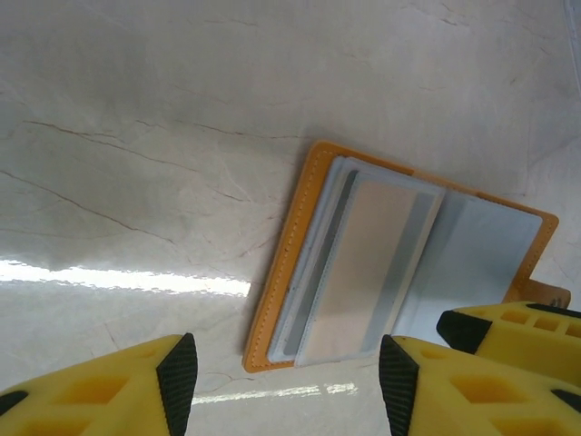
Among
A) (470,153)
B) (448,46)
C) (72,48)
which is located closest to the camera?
(72,48)

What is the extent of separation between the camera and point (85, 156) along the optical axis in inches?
4.14

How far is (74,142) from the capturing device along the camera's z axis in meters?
0.10

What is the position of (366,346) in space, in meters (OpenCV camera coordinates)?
(0.041, 0.065, 0.181)

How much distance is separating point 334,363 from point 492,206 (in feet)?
0.38

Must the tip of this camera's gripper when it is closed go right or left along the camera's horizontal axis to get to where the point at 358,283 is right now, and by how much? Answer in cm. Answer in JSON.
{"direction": "right", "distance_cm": 3.2}

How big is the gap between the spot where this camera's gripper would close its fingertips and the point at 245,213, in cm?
5.9

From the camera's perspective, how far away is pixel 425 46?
5.76 inches

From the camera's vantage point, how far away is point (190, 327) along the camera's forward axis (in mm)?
142

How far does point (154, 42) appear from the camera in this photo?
103 mm

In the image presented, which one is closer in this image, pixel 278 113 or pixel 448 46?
pixel 278 113

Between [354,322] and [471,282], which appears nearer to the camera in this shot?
[354,322]

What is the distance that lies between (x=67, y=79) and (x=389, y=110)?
0.12 metres

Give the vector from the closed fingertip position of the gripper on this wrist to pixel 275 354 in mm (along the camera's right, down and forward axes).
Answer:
(-5, 24, 62)

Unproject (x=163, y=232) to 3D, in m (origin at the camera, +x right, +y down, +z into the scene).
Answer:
(-0.042, 0.005, 0.124)

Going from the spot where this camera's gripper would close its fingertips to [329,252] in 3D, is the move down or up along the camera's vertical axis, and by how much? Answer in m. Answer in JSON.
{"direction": "up", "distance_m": 0.021}

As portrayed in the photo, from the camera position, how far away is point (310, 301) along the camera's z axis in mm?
153

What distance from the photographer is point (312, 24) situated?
0.400 feet

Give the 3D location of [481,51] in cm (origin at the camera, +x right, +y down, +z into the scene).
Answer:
(9.0, -7.7, 16.1)

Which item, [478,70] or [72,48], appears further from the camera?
[478,70]

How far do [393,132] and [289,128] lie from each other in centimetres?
5.1

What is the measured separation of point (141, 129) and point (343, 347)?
13.2 cm

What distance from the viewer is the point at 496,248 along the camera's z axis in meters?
0.19

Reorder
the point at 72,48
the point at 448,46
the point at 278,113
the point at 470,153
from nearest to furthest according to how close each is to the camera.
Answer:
the point at 72,48 → the point at 278,113 → the point at 448,46 → the point at 470,153

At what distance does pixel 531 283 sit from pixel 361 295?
0.363ft

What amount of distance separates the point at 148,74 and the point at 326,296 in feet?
0.36

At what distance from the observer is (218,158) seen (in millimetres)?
124
